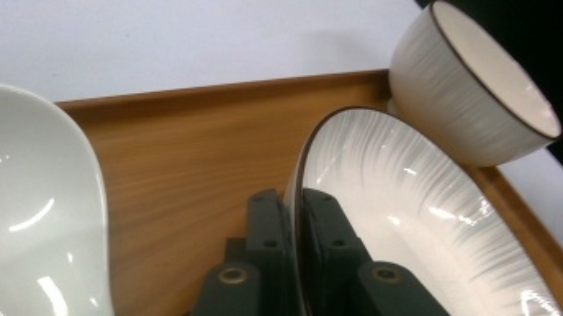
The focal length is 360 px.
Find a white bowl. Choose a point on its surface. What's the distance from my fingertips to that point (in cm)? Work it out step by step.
Where the fingertips would meet: pixel (288, 216), depth: about 11.2 cm
White bowl: pixel (468, 97), depth: about 18.3 cm
Ahead = object depth - fingertip depth = 18.3 - 11.2 = 7.1 cm
Right of the fingertips: about 10.1 cm
Down from the fingertips: about -5.8 cm
Distance = sqrt(ahead^2 + right^2 + down^2) = sqrt(7.1^2 + 10.1^2 + (-5.8)^2) = 13.6 cm
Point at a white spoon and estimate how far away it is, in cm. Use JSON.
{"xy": [9, 220], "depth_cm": 8.7}
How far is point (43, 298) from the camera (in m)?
0.084
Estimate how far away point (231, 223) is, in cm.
13.5
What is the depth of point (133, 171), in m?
0.124
